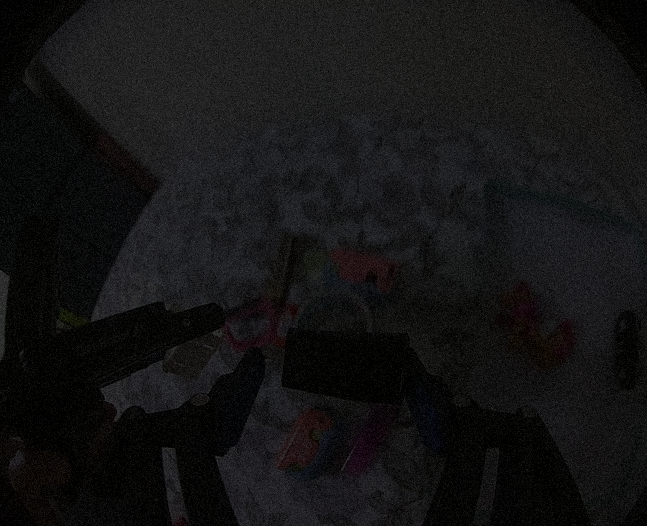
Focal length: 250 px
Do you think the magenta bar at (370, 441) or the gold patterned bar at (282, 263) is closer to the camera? the magenta bar
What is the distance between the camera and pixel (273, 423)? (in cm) 21.2 centimetres
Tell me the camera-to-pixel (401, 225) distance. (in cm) 24.9 centimetres
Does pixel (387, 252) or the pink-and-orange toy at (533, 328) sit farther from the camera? pixel (387, 252)
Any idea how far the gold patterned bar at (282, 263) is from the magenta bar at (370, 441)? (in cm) 19.3 centimetres
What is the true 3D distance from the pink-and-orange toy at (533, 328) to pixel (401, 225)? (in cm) 16.5 centimetres
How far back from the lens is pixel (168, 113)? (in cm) 56.0 centimetres
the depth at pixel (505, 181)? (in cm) 22.1 centimetres
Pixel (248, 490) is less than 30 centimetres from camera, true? yes
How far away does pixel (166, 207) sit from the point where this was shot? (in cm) 50.9 centimetres
